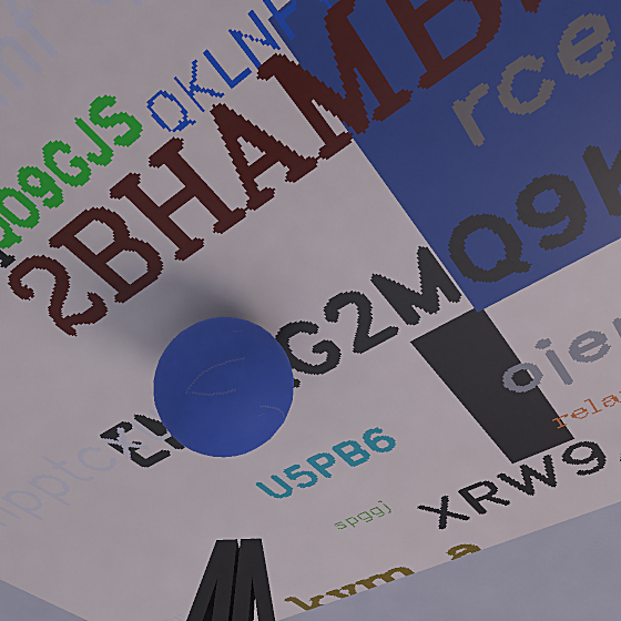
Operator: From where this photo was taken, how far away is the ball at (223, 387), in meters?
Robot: 0.143 m
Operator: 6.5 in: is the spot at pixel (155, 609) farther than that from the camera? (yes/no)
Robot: yes
